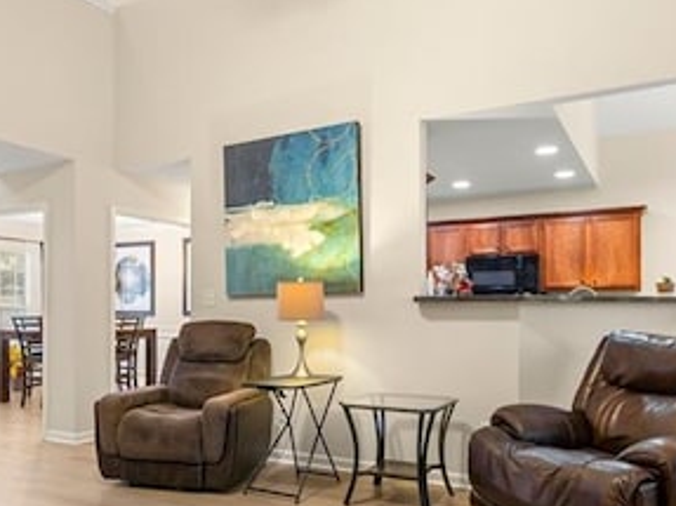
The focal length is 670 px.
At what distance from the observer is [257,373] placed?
4.53 meters

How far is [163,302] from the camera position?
935 cm

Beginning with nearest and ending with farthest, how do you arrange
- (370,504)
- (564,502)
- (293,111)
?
(564,502) → (370,504) → (293,111)

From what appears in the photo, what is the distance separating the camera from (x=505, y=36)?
415 centimetres

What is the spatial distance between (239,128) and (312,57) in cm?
76

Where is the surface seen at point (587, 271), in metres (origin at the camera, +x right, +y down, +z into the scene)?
(2.64, 0.22, 7.20)

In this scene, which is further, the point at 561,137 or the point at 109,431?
the point at 561,137

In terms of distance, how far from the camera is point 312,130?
4.75 meters

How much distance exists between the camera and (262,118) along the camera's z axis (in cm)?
501

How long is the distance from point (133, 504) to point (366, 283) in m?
1.99

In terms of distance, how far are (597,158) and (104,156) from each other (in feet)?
16.0

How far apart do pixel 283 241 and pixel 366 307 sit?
2.59 ft

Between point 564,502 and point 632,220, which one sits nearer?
point 564,502

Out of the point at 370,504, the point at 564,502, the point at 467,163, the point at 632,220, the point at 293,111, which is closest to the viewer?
the point at 564,502

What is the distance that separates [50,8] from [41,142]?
1073 mm

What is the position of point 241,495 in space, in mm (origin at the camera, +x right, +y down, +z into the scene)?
(-574, 1437, 3857)

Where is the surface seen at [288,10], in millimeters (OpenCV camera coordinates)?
(-362, -1720, 4964)

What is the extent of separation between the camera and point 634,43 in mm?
3773

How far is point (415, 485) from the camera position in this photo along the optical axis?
4.15 m

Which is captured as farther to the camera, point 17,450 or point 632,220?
point 632,220

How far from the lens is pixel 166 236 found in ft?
30.5

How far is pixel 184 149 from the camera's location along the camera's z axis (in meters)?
5.37

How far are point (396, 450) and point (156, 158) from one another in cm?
302
